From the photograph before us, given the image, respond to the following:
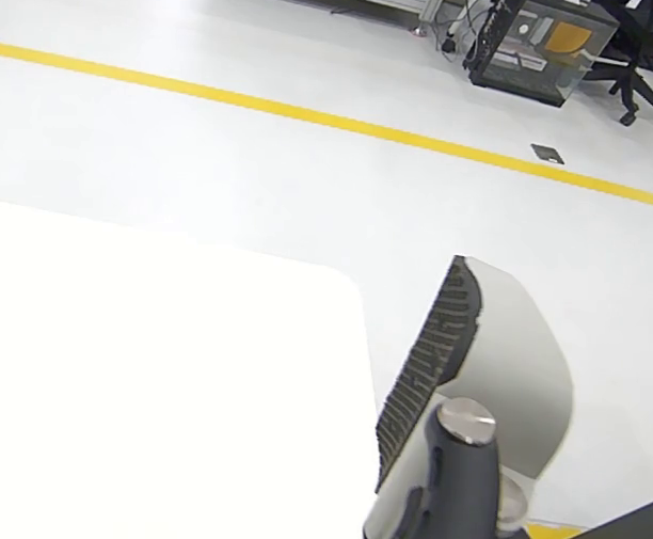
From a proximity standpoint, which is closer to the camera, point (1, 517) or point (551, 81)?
point (1, 517)

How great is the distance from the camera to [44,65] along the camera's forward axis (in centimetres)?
169.8

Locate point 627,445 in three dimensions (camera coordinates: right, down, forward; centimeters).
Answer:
(72.7, 43.4, 139.3)

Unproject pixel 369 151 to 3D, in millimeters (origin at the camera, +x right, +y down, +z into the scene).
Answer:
(132, -423, 1925)

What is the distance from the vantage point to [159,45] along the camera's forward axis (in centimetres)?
202.5

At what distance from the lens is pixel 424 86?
7.986 ft

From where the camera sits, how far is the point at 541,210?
201.0cm

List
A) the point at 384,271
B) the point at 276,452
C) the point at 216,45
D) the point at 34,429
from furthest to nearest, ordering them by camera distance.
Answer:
the point at 216,45 > the point at 384,271 > the point at 276,452 > the point at 34,429

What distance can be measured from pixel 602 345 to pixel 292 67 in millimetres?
1532

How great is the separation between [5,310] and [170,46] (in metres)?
1.999

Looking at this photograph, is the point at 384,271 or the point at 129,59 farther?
the point at 129,59

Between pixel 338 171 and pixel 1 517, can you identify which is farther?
pixel 338 171

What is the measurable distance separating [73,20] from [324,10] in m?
1.335

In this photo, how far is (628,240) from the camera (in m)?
2.053

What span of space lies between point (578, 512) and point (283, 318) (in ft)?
3.644

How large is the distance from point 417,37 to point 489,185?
1241 mm

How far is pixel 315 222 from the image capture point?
1.568 m

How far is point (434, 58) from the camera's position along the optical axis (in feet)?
8.876

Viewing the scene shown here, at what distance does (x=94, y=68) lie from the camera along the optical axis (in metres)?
1.779

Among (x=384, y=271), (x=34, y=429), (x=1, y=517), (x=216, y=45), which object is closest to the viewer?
(x=1, y=517)

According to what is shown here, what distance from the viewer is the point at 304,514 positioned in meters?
0.308

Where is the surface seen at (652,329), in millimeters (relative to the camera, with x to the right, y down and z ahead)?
(966, 183, 1740)

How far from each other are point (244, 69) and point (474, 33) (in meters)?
1.315
